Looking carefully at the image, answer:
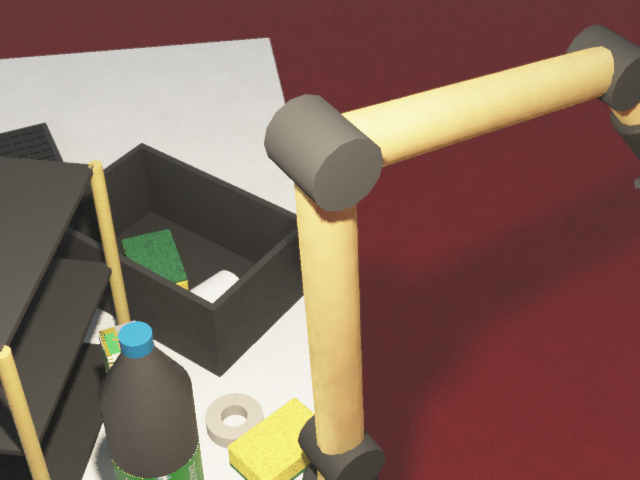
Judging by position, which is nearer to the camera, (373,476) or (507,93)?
(507,93)

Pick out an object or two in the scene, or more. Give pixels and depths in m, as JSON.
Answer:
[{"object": "bottle", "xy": [149, 412], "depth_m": 0.893}]

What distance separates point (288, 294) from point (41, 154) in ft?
1.704

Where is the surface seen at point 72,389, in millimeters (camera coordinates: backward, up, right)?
(-1219, -185, -306)

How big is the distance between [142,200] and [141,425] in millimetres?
611

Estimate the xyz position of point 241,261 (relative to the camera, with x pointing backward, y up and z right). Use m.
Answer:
(-1.399, -0.030, -0.111)

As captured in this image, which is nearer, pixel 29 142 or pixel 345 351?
pixel 345 351

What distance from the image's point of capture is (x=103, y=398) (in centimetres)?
91.0

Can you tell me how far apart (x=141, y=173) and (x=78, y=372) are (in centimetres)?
32.5

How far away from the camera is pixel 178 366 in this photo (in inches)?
36.55

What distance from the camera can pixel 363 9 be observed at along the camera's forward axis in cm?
340.9

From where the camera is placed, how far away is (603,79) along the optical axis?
3.210 feet

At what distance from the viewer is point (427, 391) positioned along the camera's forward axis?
2145mm

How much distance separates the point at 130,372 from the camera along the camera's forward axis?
88.3 cm

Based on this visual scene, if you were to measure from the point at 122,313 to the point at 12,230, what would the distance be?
256 millimetres

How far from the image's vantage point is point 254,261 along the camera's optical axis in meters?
1.396

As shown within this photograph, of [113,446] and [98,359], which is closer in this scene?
[113,446]

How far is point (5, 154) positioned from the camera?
1563 millimetres
